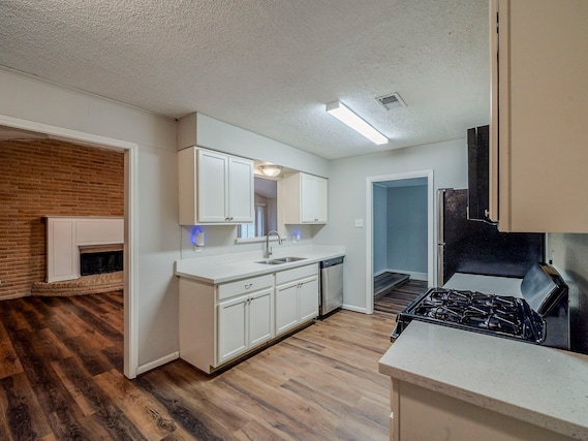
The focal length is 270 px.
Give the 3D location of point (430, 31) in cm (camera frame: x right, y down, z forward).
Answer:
(76, -105, 147)

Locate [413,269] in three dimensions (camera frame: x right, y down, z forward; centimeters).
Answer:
(297, 120, 653)

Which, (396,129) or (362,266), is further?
(362,266)

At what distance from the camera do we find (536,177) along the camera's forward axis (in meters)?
0.70

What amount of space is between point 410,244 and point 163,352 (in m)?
5.78

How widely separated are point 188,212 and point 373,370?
2.34 meters

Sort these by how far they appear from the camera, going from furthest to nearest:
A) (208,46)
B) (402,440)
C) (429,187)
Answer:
(429,187) → (208,46) → (402,440)

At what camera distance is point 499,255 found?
240 centimetres

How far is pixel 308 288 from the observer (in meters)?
3.53

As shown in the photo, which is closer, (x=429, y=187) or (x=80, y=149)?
(x=429, y=187)

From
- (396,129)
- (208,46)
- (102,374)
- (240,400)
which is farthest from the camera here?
(396,129)

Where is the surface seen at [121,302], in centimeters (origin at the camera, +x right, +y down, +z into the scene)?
(-304, 144, 476)

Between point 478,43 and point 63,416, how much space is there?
12.2ft

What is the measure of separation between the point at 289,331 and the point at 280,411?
4.21 feet

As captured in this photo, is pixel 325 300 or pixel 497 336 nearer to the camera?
pixel 497 336

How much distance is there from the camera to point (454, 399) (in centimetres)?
87

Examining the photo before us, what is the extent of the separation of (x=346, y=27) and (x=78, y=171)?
6.28 m

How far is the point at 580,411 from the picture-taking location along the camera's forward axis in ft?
2.34

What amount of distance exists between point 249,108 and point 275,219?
2116mm

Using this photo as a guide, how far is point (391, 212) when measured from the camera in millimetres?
6934

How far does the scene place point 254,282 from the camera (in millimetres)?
2762

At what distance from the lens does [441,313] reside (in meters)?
1.40

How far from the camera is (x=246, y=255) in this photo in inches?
137
